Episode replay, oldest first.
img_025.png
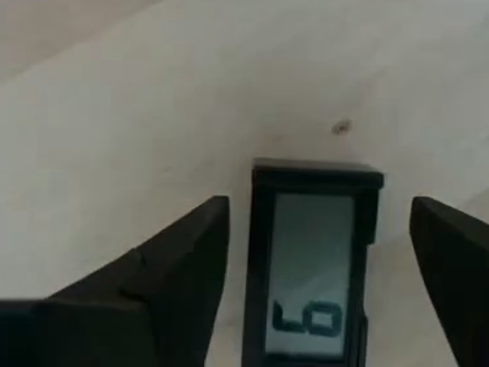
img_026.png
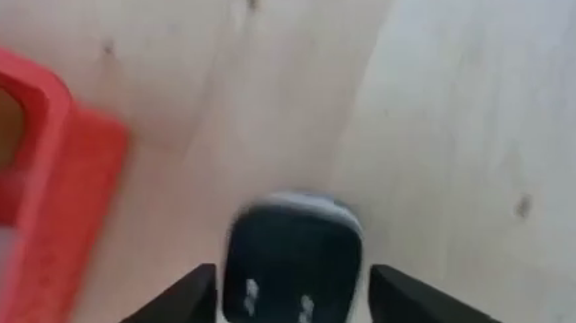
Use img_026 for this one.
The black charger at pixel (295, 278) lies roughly 0.008 meters from the fingertips.
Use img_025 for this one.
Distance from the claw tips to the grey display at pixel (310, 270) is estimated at 0.015 meters.
